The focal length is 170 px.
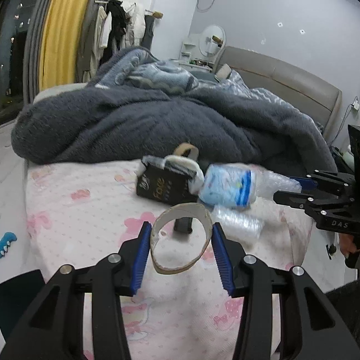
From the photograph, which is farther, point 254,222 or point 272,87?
point 272,87

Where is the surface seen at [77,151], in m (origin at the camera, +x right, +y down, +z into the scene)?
(-0.169, -0.048, 0.243)

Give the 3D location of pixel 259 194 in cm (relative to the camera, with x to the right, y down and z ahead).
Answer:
(10.0, 1.8, 19.8)

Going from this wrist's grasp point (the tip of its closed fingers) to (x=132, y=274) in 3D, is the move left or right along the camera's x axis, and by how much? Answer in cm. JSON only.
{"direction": "left", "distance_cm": 2.3}

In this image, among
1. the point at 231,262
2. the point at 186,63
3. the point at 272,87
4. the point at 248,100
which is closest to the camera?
the point at 231,262

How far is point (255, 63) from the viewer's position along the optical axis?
146.5cm

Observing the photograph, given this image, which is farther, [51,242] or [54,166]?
[54,166]

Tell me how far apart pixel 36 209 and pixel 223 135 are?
0.364m

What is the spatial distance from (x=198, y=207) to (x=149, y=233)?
0.043m

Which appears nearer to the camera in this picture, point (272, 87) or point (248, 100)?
point (248, 100)

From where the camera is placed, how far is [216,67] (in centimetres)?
175.3

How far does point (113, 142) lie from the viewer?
0.265 metres

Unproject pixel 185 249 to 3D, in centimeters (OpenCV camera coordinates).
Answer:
(0.6, 7.5, 17.3)

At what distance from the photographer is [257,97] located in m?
1.265

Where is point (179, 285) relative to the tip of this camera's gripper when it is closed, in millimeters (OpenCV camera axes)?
(-1, 63, 12)

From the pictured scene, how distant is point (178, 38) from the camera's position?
1.914m

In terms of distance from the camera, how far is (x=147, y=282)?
138mm

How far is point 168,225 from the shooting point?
7.69 inches

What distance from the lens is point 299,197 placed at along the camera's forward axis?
163mm

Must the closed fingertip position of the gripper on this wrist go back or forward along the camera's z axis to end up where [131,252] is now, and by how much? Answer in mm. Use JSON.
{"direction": "back", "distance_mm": 47}

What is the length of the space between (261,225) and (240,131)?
0.249 m

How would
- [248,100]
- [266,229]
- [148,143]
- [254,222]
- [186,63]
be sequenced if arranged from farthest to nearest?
[186,63], [248,100], [148,143], [266,229], [254,222]

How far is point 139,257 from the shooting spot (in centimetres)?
8.2

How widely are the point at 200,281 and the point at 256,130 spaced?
14.36 inches

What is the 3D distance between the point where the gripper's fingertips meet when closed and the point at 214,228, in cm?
3.0

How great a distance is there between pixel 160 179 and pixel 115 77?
0.466m

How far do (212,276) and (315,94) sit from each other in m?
1.919
